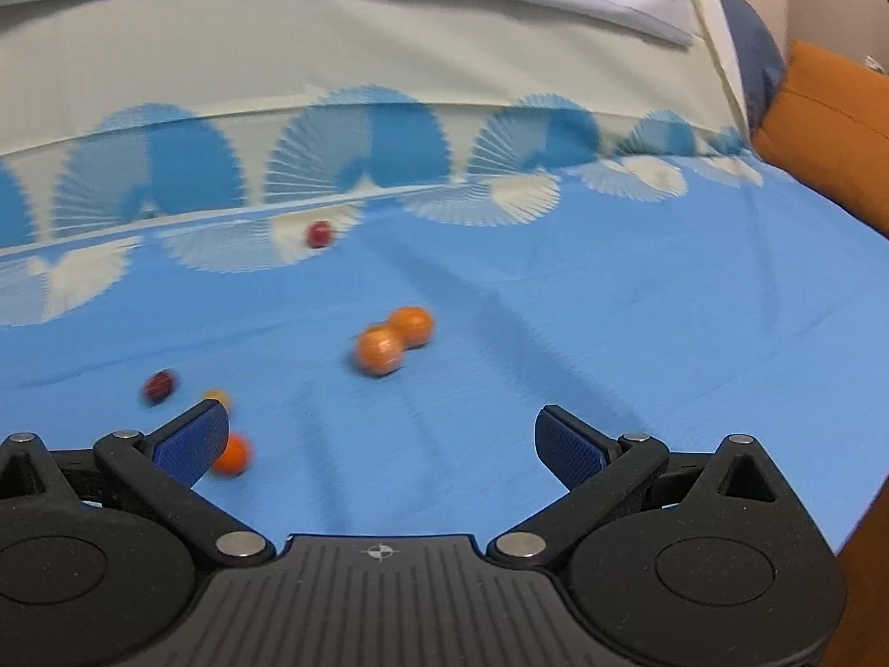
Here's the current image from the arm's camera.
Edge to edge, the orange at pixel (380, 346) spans 3.8 cm.
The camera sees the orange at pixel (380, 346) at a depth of 37.1 cm.
